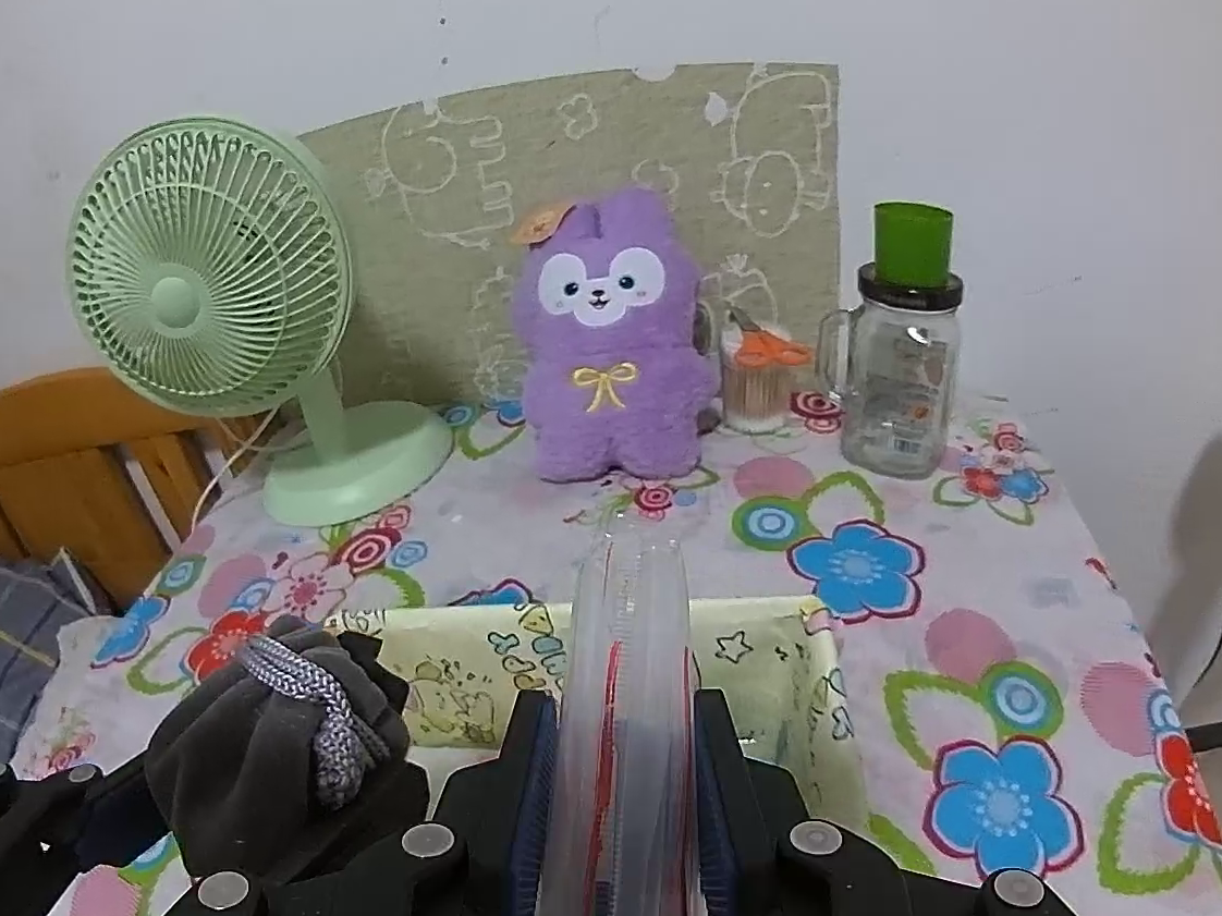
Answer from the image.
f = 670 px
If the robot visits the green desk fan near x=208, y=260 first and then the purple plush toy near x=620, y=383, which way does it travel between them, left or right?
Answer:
right
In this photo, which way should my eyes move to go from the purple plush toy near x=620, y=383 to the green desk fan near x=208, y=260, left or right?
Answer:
left
